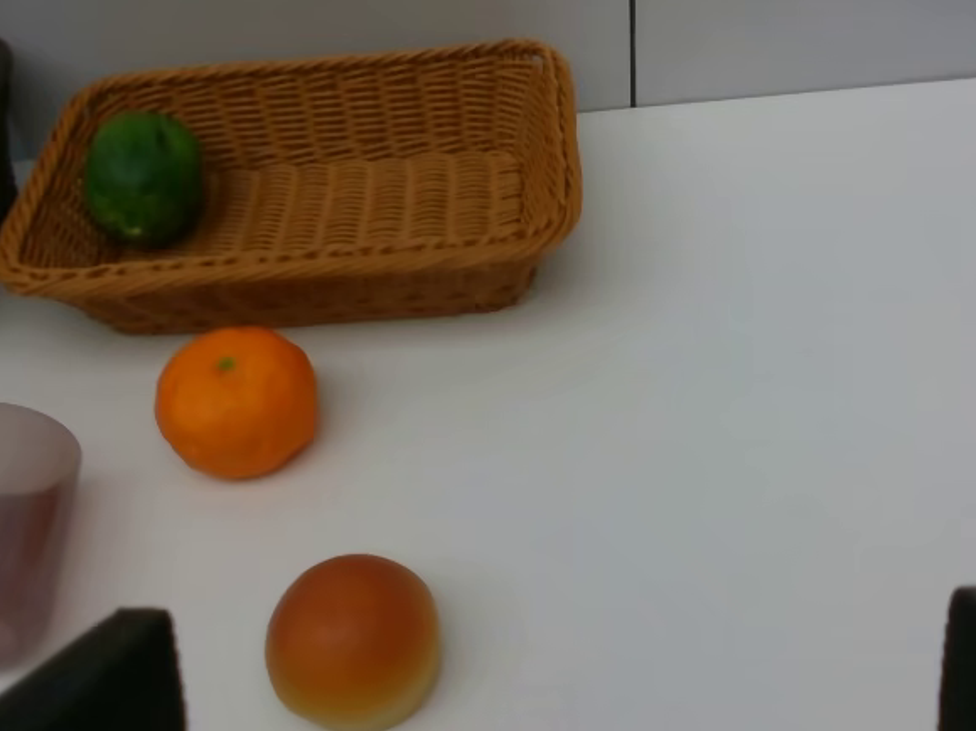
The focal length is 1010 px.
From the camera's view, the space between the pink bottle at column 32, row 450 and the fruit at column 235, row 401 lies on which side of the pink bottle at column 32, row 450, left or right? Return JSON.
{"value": "right"}

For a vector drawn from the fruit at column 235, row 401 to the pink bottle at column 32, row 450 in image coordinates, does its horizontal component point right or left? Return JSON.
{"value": "left"}

